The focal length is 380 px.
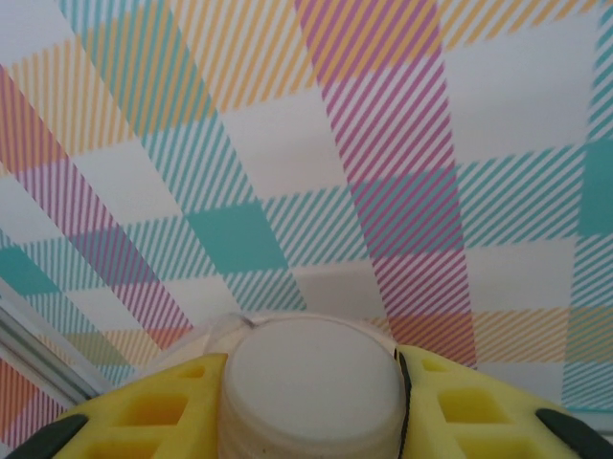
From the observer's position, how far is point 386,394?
0.077 m

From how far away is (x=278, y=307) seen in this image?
448mm

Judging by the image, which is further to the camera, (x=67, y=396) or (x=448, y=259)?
(x=67, y=396)

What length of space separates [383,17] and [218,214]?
0.227 meters

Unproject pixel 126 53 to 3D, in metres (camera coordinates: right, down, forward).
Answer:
(-0.138, -0.140, 0.294)

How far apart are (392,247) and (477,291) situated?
0.099 m

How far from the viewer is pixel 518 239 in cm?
32.4

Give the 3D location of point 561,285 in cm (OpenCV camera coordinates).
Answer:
(24.0, 5.1, 34.4)

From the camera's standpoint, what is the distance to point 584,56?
23.4cm

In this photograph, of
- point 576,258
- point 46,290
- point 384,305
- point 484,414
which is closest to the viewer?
point 484,414

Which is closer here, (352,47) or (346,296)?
(352,47)

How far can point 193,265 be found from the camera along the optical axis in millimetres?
432

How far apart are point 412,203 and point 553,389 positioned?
1.010 feet

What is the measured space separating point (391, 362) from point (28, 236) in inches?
20.59

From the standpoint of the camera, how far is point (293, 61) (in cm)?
27.3

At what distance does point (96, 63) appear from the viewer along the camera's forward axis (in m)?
0.304

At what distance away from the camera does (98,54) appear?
0.299 metres
